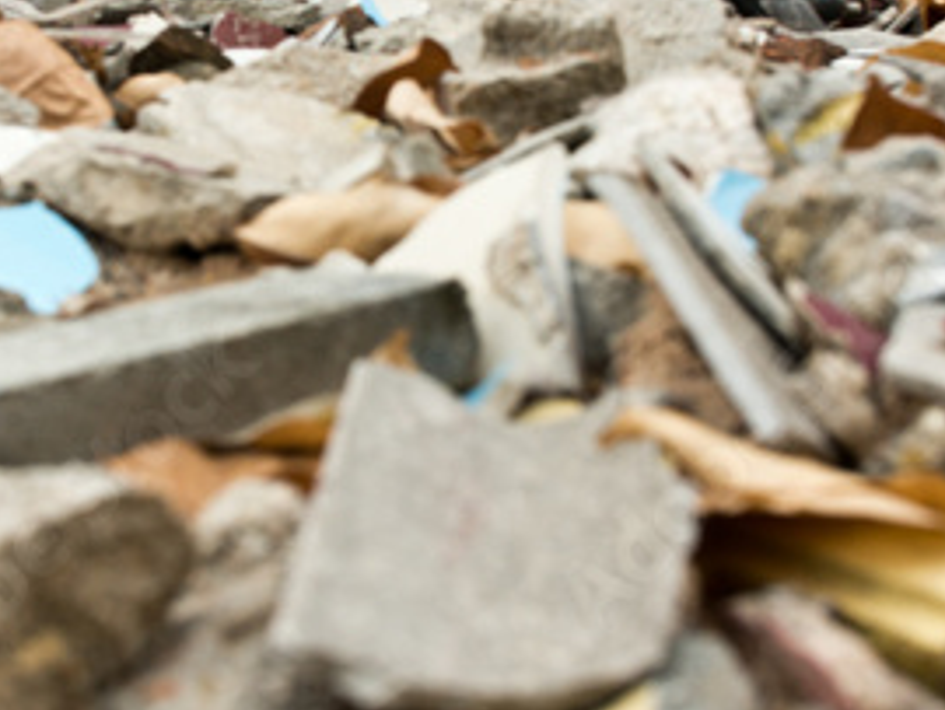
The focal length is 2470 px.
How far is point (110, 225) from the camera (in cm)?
126.7
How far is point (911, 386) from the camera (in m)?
0.988
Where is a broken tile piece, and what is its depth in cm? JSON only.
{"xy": [481, 561], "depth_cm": 90.8}
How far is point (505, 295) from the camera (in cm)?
112.6
